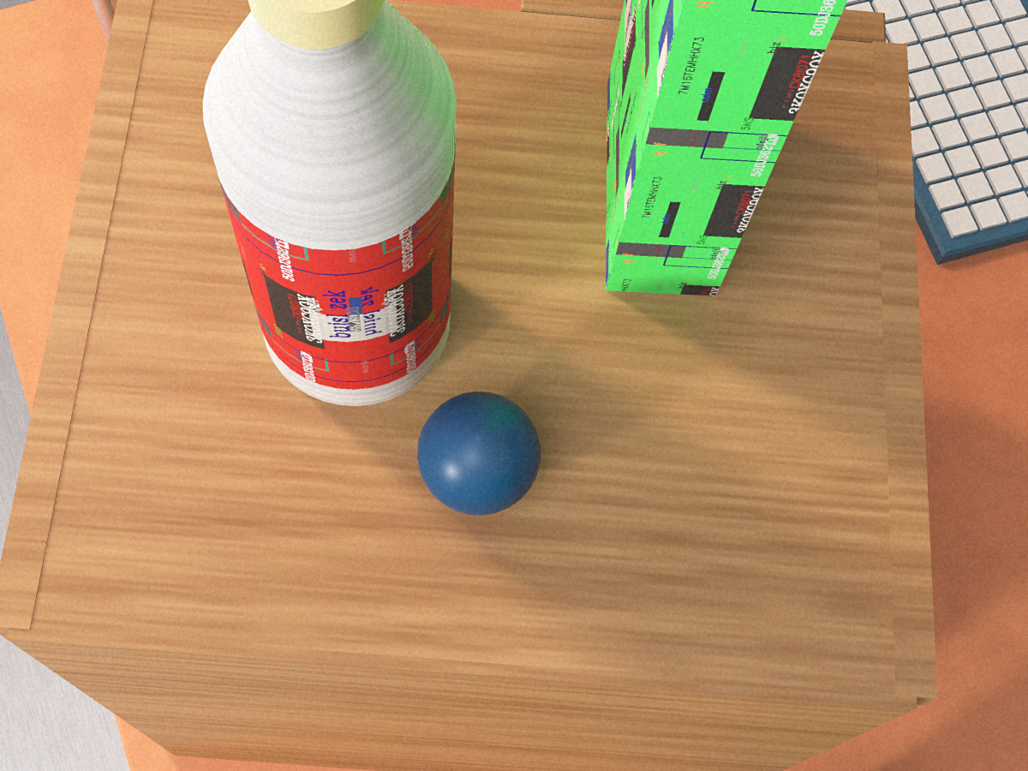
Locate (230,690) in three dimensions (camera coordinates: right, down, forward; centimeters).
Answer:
(-10.0, 10.8, 49.0)

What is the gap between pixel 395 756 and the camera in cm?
64.0

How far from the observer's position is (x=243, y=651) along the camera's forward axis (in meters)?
0.426

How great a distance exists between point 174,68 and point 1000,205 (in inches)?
20.82

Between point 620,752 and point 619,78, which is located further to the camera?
point 620,752

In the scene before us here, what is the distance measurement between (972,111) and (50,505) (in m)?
0.629

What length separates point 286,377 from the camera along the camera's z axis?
1.505 feet

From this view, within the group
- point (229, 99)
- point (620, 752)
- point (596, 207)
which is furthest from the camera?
point (620, 752)

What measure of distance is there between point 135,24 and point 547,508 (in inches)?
9.24

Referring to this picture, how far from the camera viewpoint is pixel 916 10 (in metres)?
0.876

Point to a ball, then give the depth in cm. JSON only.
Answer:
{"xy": [479, 453], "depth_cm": 41.4}

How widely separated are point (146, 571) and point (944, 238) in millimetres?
554

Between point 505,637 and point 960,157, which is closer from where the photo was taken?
point 505,637

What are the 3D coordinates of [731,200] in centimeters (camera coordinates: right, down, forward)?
(6.5, -5.6, 41.7)

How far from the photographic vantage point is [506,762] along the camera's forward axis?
2.086 ft

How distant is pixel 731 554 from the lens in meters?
0.446

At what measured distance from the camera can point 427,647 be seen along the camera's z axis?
43.0 cm

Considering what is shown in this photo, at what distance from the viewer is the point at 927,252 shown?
0.833 metres
